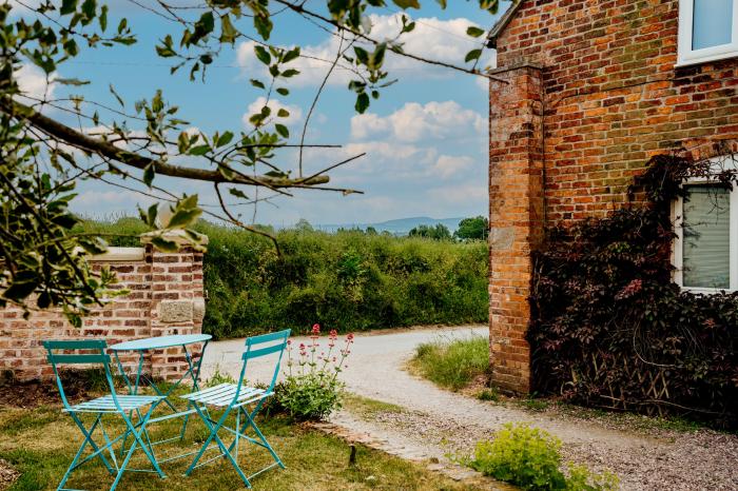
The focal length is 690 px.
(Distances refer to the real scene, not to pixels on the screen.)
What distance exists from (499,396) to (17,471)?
18.4 feet

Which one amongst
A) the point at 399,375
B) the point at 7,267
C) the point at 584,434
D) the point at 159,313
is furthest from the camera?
the point at 399,375

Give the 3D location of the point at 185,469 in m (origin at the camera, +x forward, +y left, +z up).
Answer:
(5.61, 1.50, -1.83)

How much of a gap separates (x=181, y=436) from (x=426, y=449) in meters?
2.29

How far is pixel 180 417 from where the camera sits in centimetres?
723

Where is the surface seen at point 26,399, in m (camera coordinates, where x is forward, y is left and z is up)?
(8.08, 4.01, -1.81)

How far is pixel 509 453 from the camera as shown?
4.77m

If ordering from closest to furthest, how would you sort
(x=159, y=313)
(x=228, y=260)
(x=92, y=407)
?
(x=92, y=407), (x=159, y=313), (x=228, y=260)

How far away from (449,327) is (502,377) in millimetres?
8607

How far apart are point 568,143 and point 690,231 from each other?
1.82 meters

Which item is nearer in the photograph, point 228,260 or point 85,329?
point 85,329

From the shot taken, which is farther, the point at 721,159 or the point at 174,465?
the point at 721,159

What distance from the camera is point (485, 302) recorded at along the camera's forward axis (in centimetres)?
1866

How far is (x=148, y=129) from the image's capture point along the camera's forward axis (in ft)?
8.27

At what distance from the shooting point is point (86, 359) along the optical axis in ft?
17.5

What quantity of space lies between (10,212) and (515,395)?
7.32m

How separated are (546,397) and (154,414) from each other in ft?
15.5

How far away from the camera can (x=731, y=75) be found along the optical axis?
740 centimetres

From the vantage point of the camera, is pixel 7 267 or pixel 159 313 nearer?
pixel 7 267

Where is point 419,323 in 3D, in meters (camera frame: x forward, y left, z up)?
(17.69, -1.29, -2.02)

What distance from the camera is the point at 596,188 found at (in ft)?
27.8

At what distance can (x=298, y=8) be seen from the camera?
2371 mm

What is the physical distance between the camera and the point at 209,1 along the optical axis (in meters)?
2.39
